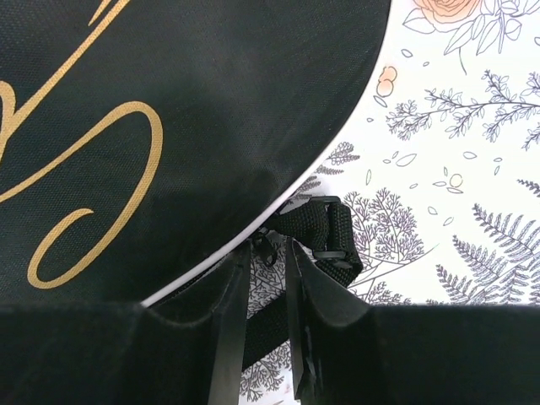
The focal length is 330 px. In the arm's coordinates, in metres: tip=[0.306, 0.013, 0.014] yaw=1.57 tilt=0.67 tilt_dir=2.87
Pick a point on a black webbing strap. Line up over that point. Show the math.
Black webbing strap: at (319, 224)
Spot straight below the gripper: (265, 246)
Error right in the picture ≈ 0.024 m
Error up in the picture ≈ 0.010 m
Picture right, in the arm's axes = (cos(yaw), sin(yaw)) = (cos(1.57), sin(1.57)) = (0.001, 1.000)
Picture up, in the arm's axes = (-sin(yaw), cos(yaw)) = (-1.000, 0.001)
Move = error right × picture right + error up × picture up = 0.024 × (0.001, 1.000) + 0.010 × (-1.000, 0.001) = (-0.010, 0.024) m
New position = tip + move = (0.306, 0.013) + (-0.010, 0.024) = (0.296, 0.037) m
Length of the move = √((-0.010)² + 0.024²) = 0.026 m
Lined up to begin with (within 0.02 m)? 0.026 ≥ 0.02, so no
